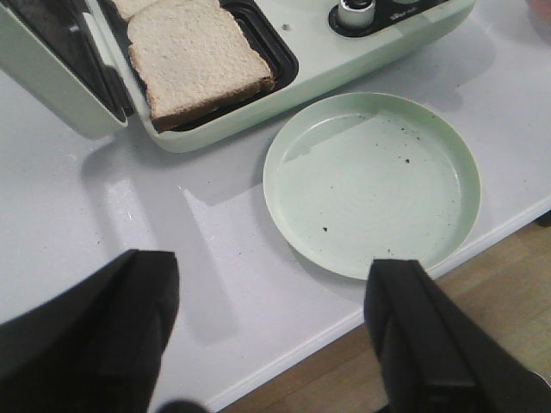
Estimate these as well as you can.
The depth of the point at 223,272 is 14.0 inches.
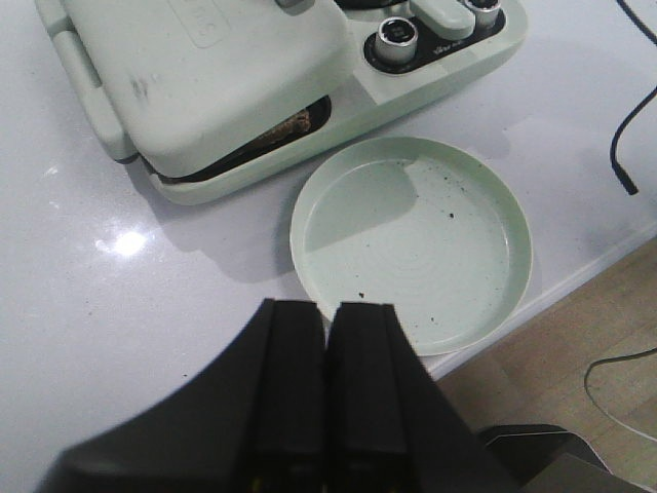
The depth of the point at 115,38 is 13.7 inches.
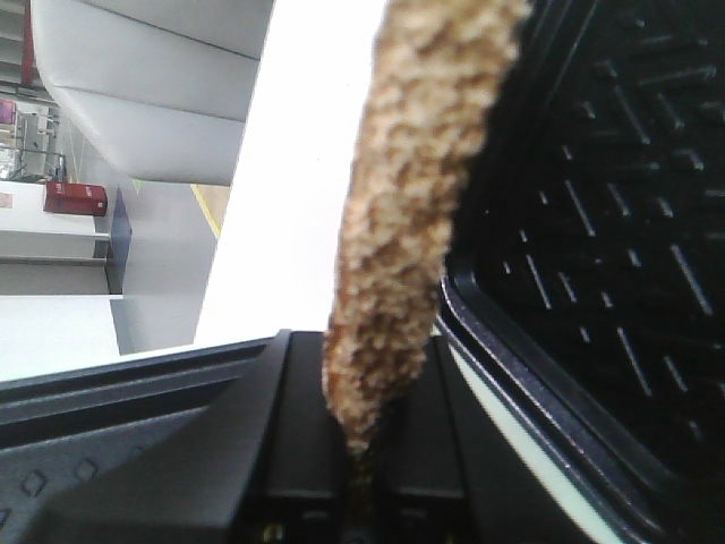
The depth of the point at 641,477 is 5.2 inches.
